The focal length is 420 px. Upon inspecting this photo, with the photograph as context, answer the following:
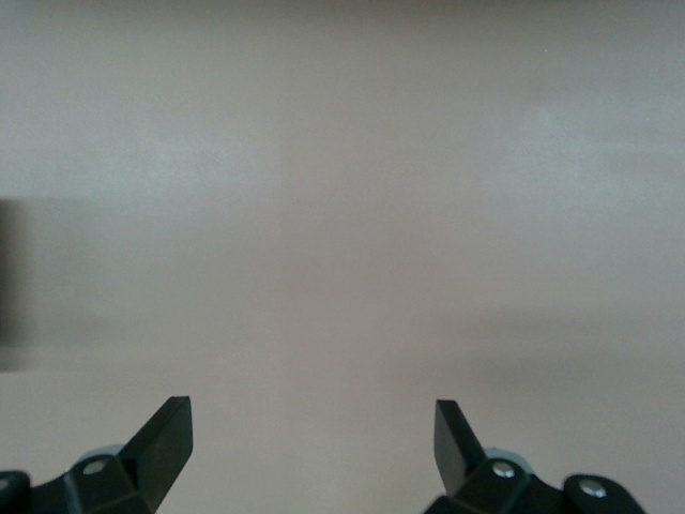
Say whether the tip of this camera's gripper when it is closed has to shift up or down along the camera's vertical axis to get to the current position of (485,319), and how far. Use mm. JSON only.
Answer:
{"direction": "down", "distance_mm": 27}

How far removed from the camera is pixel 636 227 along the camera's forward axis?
57.8cm

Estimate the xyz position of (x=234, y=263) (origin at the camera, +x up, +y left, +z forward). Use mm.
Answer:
(-7, 156, 586)

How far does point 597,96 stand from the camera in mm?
562

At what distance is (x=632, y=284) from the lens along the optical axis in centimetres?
58.5

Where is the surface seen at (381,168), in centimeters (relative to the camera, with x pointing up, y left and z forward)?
(12.4, -5.0, 57.3)

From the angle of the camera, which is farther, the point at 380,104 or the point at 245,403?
the point at 245,403

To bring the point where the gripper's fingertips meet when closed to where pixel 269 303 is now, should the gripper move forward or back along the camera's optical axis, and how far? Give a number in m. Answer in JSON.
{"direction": "forward", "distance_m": 0.427}

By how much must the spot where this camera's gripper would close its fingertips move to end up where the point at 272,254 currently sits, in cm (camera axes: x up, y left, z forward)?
(6.6, 9.2, 42.0)

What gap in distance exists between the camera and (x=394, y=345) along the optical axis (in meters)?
0.596

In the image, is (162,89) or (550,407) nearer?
(162,89)

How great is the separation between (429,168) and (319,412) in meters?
0.384

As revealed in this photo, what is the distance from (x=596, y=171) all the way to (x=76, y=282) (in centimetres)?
75.2

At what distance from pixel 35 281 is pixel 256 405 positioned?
1.196 ft

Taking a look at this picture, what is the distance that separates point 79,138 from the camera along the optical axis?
0.570 metres

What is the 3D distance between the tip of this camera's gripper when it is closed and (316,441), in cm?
49.4

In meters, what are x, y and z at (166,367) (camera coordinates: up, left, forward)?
(-0.159, 0.261, 0.601)

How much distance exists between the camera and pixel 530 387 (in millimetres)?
600

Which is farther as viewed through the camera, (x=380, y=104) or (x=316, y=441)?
(x=316, y=441)

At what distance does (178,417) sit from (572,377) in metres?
0.614

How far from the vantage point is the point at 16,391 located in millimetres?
606

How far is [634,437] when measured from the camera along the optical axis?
1.988ft

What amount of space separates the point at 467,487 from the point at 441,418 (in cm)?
3.7

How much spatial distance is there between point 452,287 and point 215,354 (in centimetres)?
35.3

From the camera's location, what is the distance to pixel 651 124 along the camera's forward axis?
0.565 meters
